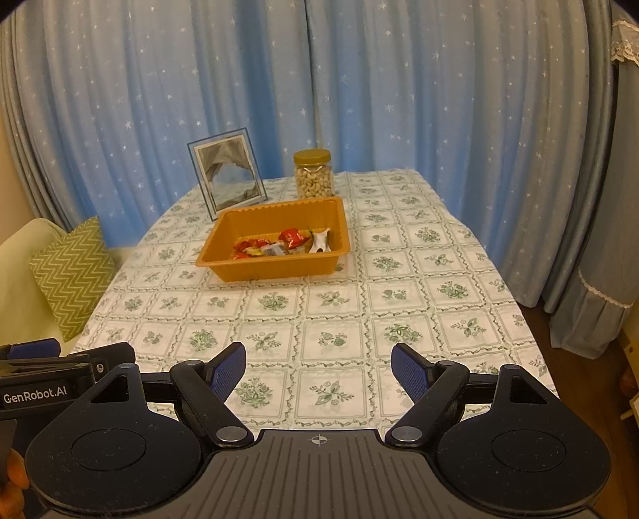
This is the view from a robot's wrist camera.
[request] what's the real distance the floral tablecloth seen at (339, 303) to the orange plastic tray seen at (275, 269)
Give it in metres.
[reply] 0.130
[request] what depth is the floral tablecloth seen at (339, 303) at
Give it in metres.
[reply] 0.479
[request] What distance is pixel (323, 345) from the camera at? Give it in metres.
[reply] 0.414
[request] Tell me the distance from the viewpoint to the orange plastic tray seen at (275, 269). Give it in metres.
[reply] 0.522
